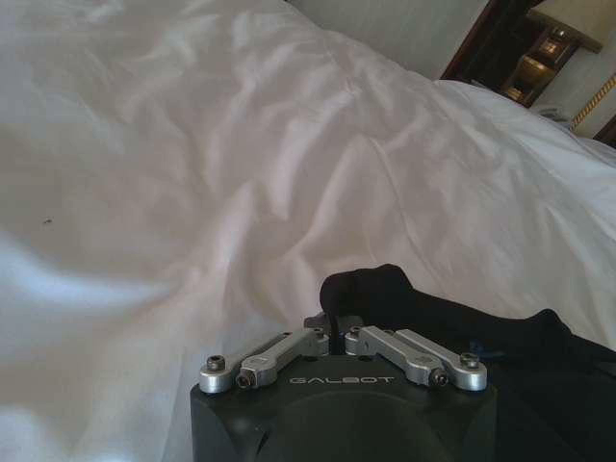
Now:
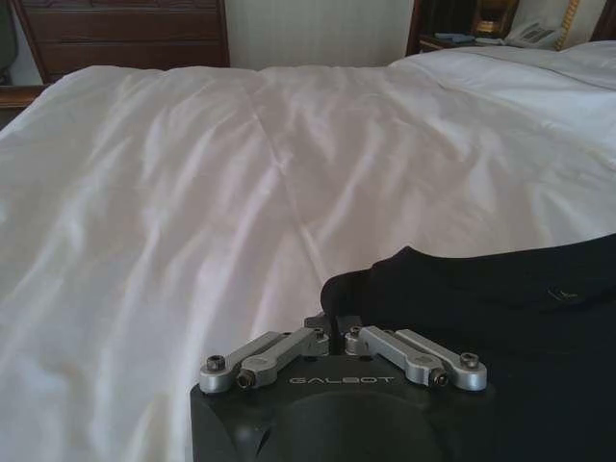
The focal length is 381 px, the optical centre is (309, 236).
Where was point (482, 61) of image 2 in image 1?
[515, 107]
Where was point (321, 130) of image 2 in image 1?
[382, 91]
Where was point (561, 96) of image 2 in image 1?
[570, 156]
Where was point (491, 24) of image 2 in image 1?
[519, 93]
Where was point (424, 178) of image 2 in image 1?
[460, 157]
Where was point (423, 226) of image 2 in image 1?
[459, 182]
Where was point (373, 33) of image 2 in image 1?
[414, 58]
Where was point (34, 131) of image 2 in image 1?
out of view
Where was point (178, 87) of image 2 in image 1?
[261, 3]
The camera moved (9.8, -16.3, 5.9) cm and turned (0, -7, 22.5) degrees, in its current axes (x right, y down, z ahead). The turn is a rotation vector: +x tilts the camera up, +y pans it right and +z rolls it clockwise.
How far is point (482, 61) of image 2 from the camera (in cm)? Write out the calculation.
Same point in image 1: (515, 107)
Lens distortion: small
Corrected for the turn = (515, 107) rotated by (0, 7, -22.5) degrees = (506, 15)
Shift in y = 15 - 61 = -46 px
Pixels from centre = 15 - 236 = -221 px
Depth = (focal length * move down - pixels from centre * move ahead) / shift = (381 * (-16.3) - (-221) * 5.9) / (-46) = (-6210.3 - (-1303.9)) / (-46) = -4906.4 / (-46) = 106.7 cm
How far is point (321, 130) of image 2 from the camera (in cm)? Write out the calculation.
Same point in image 1: (382, 91)
Lens distortion: small
Corrected for the turn = (382, 91) rotated by (0, 7, -22.5) degrees = (367, 61)
Shift in y = 61 - 130 = -69 px
Pixels from centre = 61 - 236 = -175 px
Depth = (focal length * move down - pixels from centre * move ahead) / shift = (381 * (-16.3) - (-175) * 5.9) / (-69) = (-6210.3 - (-1032.5)) / (-69) = -5177.8 / (-69) = 75.0 cm
